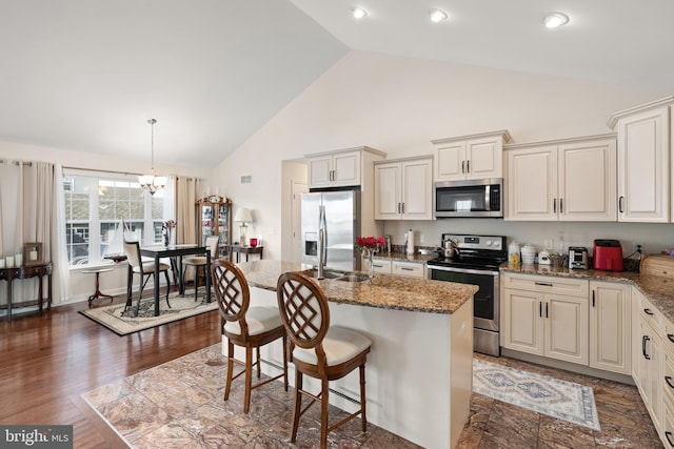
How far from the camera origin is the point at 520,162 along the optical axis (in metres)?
3.49

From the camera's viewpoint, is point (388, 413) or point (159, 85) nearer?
point (388, 413)

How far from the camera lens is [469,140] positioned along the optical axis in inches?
145

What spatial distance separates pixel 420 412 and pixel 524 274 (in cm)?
187

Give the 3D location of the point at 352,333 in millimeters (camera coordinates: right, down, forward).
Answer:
(104, 745, 2223)

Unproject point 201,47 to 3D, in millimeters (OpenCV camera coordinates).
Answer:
(-1629, -2130, 3936)

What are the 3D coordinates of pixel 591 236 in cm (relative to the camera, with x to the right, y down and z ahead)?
(267, 12, 343)

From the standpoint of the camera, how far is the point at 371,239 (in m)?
2.58

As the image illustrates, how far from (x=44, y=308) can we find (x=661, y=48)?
7544 millimetres

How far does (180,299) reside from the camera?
555cm

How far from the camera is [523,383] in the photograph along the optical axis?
2869 millimetres

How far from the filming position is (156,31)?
3533 millimetres

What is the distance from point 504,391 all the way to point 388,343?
1.31 metres

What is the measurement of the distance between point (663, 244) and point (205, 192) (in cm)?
723

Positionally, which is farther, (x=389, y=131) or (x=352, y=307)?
(x=389, y=131)

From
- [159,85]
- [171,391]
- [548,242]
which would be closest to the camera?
[171,391]

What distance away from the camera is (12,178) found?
4.69m

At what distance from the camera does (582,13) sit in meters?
1.98

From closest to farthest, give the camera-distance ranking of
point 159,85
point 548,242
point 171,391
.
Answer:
point 171,391 < point 548,242 < point 159,85

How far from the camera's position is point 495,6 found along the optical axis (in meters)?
2.14

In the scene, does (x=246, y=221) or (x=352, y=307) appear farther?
(x=246, y=221)

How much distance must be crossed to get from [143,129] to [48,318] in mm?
3041

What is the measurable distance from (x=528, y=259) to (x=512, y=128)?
4.98ft
